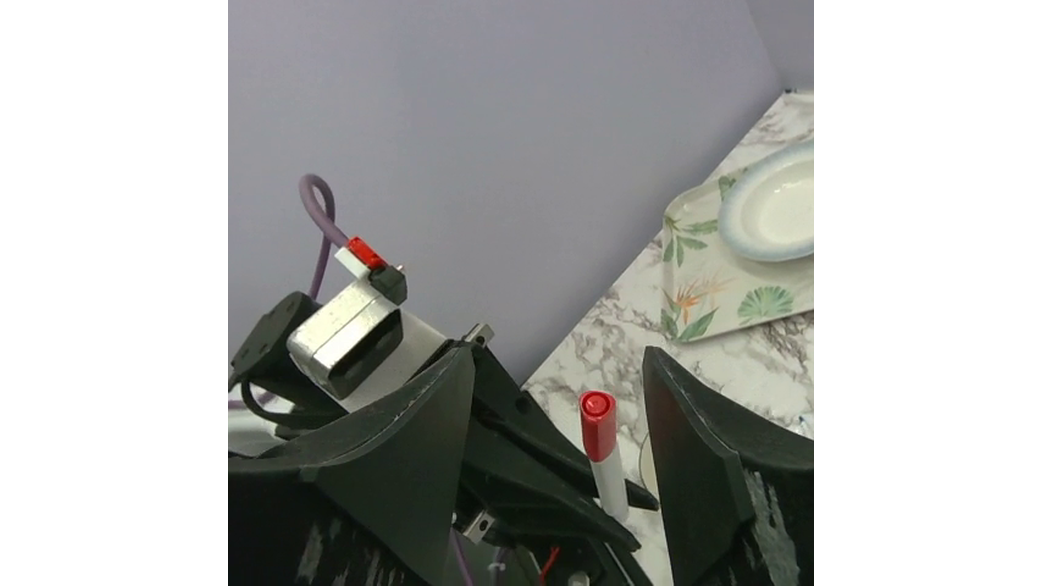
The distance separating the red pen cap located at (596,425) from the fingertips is 1.1 inches.
